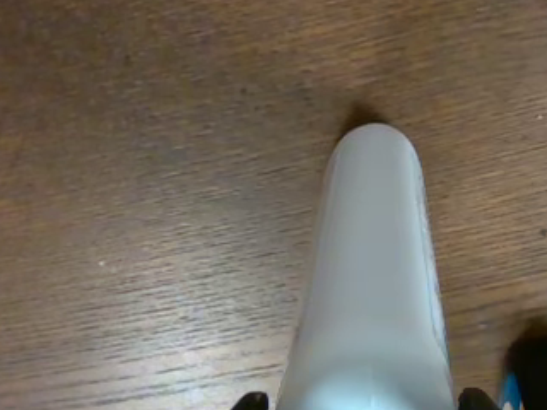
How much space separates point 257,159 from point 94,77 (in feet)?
0.166

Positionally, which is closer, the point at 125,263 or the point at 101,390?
the point at 125,263

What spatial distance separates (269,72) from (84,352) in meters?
0.132

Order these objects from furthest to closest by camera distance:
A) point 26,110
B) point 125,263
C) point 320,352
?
point 125,263, point 26,110, point 320,352

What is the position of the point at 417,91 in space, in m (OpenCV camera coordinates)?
(0.040, -0.032, 0.152)

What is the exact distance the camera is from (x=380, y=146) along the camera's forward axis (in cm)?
14.8

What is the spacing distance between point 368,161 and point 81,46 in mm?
86

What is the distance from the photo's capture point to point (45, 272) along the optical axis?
0.206 metres

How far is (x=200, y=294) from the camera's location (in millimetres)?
199

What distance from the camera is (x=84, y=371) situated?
22.7 cm

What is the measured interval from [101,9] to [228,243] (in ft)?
0.253

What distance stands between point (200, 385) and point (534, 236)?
0.451ft

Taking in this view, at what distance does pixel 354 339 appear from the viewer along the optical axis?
0.295 ft

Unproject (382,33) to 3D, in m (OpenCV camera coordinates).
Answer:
(0.029, -0.046, 0.146)

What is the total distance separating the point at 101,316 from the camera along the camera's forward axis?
212 millimetres

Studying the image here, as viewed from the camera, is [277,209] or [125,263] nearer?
[277,209]

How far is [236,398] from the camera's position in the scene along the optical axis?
222 mm

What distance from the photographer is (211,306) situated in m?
0.201

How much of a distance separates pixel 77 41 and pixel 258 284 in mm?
91

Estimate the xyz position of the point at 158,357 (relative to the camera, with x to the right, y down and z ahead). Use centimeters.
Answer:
(-4.2, 5.8, 21.8)

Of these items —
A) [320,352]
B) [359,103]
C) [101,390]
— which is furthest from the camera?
[101,390]

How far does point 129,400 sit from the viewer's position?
0.761ft

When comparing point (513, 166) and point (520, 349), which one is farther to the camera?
point (520, 349)
